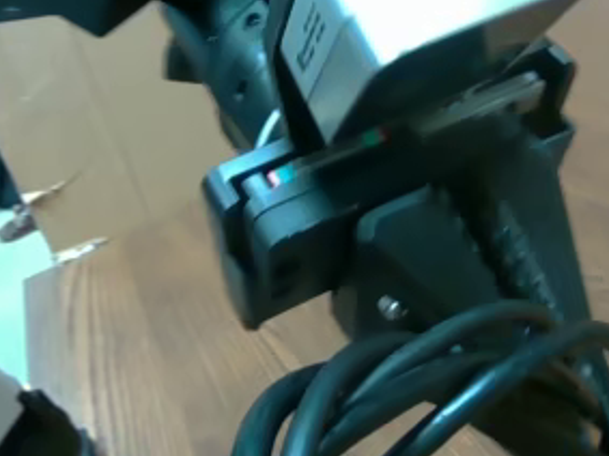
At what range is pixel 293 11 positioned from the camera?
137mm

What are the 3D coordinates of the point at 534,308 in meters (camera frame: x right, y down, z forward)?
(0.044, 0.015, 0.133)

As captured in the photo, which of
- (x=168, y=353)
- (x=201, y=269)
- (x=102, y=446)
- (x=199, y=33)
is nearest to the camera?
(x=199, y=33)

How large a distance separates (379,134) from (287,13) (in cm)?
3.9

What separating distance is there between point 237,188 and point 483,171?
0.06 meters

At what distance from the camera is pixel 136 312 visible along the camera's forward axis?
818 millimetres

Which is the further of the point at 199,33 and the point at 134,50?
the point at 134,50

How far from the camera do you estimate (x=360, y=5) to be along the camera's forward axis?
114mm

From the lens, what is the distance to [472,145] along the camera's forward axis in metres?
0.17

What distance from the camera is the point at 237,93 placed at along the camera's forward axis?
207 mm

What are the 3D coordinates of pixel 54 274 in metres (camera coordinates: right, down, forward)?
(-0.349, 0.065, 0.965)

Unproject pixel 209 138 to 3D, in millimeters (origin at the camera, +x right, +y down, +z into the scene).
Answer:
(-137, -128, 1011)

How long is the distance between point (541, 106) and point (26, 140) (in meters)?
0.86

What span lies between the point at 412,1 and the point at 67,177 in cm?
91.8

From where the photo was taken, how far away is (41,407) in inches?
18.33

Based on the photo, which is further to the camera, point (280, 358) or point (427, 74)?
point (280, 358)

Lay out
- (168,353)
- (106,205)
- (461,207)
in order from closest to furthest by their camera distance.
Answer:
(461,207), (168,353), (106,205)

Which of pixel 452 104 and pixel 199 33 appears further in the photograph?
pixel 199 33

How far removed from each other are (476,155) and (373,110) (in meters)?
0.04

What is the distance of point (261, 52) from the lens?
0.20 metres

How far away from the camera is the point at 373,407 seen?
0.10 meters

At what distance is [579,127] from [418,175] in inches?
32.80

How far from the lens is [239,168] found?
0.540 ft
